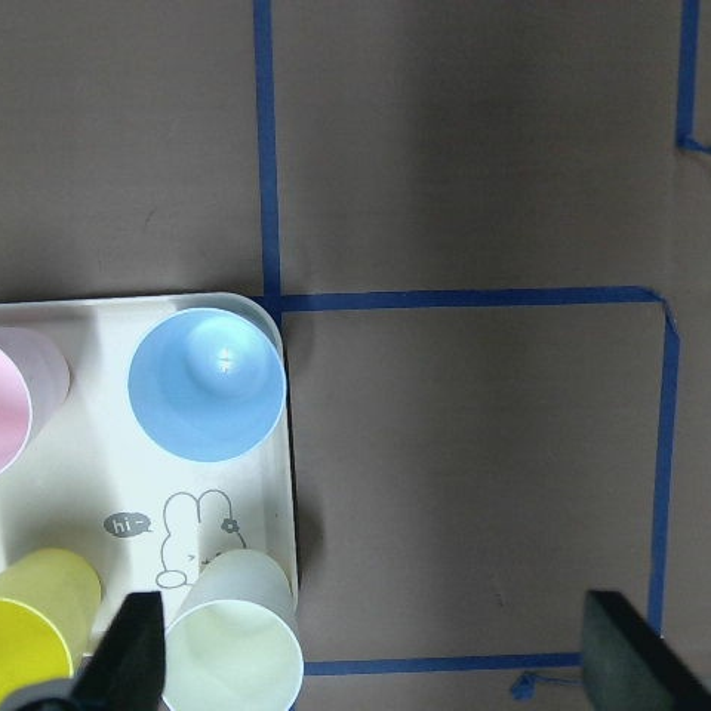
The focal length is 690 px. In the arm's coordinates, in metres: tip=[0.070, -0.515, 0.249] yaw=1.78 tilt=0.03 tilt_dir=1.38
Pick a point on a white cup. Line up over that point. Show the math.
White cup: pixel (231, 648)
Spot straight below the gripper: (338, 399)
Offset right in the image ~ -0.069 m
Offset up in the image ~ -0.151 m
Image right, in the arm's axes = (cos(yaw), sin(yaw)) = (cos(1.78), sin(1.78)) = (-0.208, 0.978)
Image up, in the arm's axes = (-sin(yaw), cos(yaw)) = (-0.978, -0.208)
Move = offset right * image right + offset up * image up = -0.069 * (-0.208, 0.978) + (-0.151) * (-0.978, -0.208) = (0.162, -0.036) m
Target = tip + move = (0.070, -0.515) + (0.162, -0.036) = (0.232, -0.551) m
Distance to move = sqrt(0.162**2 + (-0.036)**2) = 0.166 m
Lined up before the move (within 0.02 m)? 0.166 >= 0.02, so no
